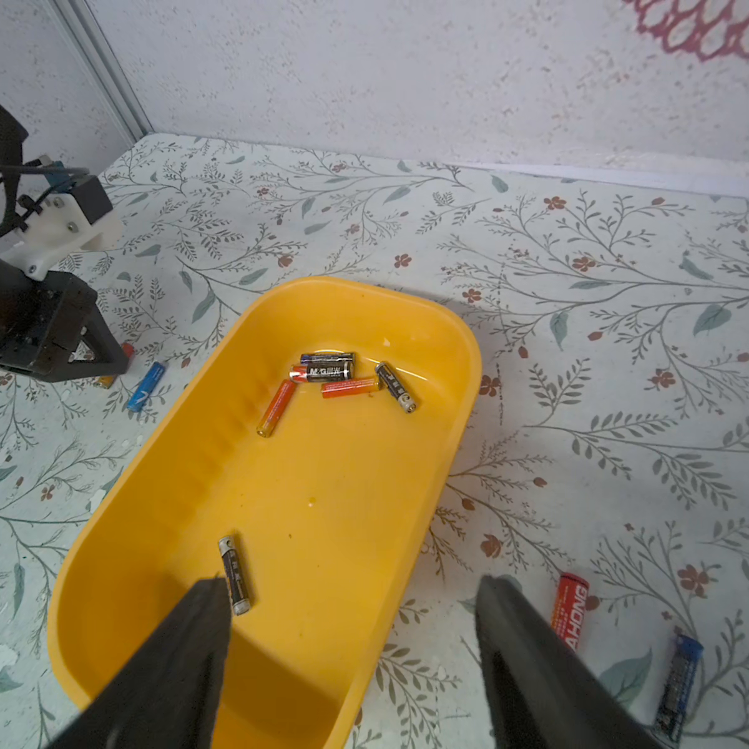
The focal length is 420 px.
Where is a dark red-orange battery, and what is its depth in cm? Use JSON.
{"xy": [575, 588], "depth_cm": 20.9}
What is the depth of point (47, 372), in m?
0.268
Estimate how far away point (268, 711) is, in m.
0.218
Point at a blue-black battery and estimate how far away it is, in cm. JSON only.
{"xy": [154, 376], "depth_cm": 36.1}
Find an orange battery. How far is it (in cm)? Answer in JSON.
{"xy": [350, 386], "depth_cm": 30.9}
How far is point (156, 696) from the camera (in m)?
0.068
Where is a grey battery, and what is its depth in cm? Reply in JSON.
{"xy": [229, 552], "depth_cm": 25.8}
